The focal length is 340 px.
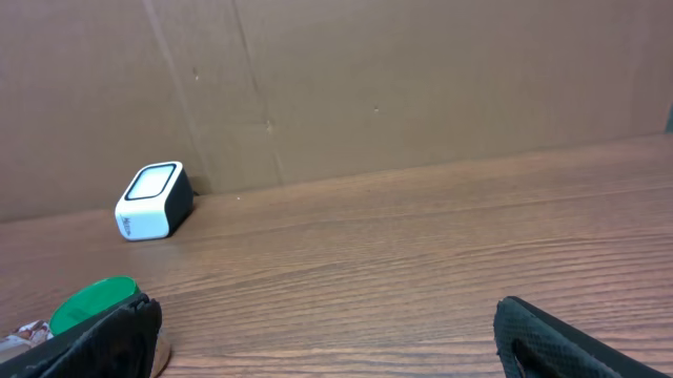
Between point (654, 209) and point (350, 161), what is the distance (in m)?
0.423

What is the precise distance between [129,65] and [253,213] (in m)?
0.336

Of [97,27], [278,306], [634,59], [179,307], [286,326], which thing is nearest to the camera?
[286,326]

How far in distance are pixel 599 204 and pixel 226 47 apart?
582 mm

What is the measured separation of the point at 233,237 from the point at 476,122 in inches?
17.39

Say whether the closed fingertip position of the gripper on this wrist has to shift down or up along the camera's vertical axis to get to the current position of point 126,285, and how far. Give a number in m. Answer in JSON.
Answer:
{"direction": "down", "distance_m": 0.052}

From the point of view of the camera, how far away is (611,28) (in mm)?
503

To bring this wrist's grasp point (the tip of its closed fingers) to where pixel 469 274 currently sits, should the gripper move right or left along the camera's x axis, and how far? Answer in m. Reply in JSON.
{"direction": "right", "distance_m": 0.142}

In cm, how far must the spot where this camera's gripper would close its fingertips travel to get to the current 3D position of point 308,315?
26.7

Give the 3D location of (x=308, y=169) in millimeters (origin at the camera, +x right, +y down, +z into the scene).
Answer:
(-47, -34, 647)

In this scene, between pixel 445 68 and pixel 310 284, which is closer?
pixel 310 284

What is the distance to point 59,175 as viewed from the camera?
70.4 centimetres

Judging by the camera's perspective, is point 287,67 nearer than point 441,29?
No

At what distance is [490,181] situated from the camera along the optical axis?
0.524 meters

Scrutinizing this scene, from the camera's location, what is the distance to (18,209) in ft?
2.474

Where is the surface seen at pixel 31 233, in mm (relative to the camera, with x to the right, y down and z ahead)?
(-600, 91, 670)

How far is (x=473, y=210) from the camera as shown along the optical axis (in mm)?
460

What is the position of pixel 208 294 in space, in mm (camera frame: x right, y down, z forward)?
(-147, 126, 401)

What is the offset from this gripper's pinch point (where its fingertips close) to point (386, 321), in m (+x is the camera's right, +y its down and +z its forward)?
(0.050, 0.091, 0.224)

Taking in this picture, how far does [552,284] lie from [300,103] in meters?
0.447

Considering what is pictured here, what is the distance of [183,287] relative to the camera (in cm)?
42.3

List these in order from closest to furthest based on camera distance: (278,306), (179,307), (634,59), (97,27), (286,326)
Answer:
(286,326) < (278,306) < (179,307) < (634,59) < (97,27)

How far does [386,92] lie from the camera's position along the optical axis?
572 millimetres

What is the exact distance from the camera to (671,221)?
1.217 feet

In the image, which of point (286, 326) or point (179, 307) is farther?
point (179, 307)

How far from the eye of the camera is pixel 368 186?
58.7 centimetres

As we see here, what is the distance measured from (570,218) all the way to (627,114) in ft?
0.964
